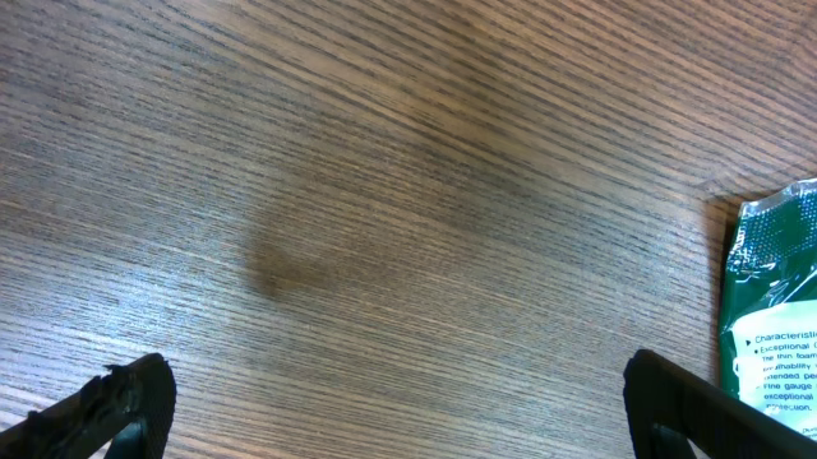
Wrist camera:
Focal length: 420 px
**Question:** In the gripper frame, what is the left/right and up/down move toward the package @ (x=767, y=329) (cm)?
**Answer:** It's 12.5 cm right and 2.1 cm down.

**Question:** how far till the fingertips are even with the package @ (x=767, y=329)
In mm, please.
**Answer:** Approx. 42 mm.

